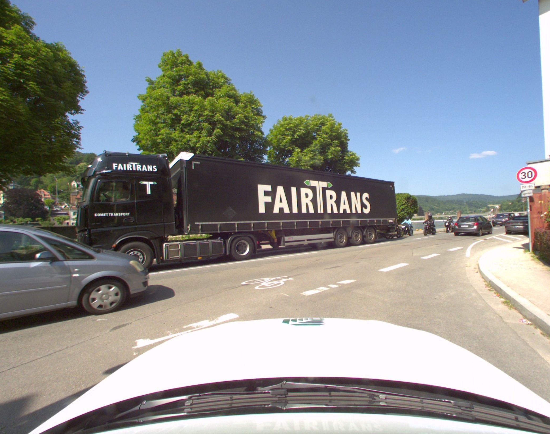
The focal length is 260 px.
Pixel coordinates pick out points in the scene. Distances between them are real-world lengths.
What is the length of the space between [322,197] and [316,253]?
319 cm

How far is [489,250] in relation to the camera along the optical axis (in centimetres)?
948

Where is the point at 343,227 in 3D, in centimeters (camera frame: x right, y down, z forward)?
(383, 59, 1389)

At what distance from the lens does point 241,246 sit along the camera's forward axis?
10699mm

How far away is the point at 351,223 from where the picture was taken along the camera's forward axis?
46.2 ft

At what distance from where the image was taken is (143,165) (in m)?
8.89

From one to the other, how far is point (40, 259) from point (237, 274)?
161 inches

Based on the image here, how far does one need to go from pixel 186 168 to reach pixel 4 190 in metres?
16.4

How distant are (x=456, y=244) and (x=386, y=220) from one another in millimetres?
4272

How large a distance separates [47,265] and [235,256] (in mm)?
6341

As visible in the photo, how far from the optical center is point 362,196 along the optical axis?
588 inches

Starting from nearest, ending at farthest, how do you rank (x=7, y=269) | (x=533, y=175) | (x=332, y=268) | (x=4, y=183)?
(x=7, y=269), (x=332, y=268), (x=533, y=175), (x=4, y=183)

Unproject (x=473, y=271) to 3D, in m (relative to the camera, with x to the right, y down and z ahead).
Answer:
(5.43, 1.47, 6.50)

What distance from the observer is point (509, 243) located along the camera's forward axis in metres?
12.2

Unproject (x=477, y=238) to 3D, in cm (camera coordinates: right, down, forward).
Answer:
(1319, 135, 1541)

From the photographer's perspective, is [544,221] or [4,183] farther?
[4,183]

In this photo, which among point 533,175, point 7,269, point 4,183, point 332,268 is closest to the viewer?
point 7,269

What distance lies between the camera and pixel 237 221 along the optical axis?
10436mm

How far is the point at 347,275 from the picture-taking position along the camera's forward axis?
670 centimetres

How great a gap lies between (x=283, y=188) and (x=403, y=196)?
66.1 ft

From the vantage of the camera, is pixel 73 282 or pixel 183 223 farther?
pixel 183 223

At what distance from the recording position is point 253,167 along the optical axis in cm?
1101

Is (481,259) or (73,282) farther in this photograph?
(481,259)
